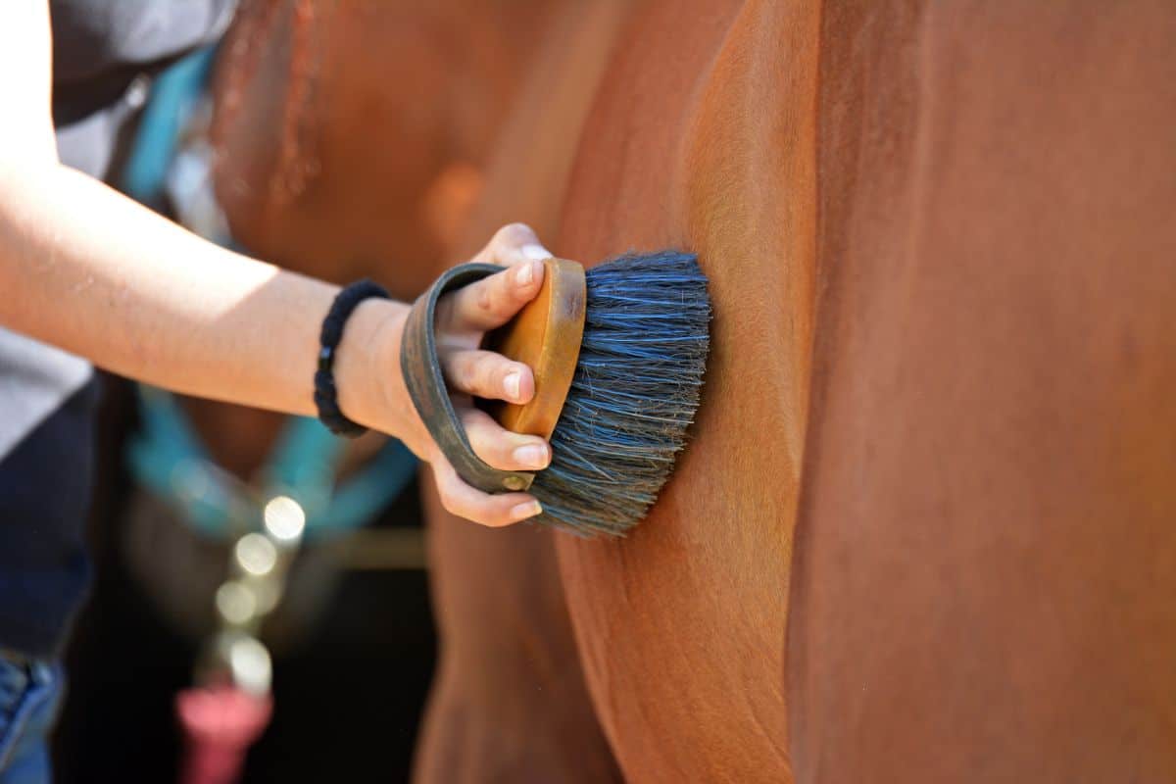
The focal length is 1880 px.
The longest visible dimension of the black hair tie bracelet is six centimetres.
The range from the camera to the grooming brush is seventy-one centimetres.
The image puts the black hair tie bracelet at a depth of seventy-six centimetres.
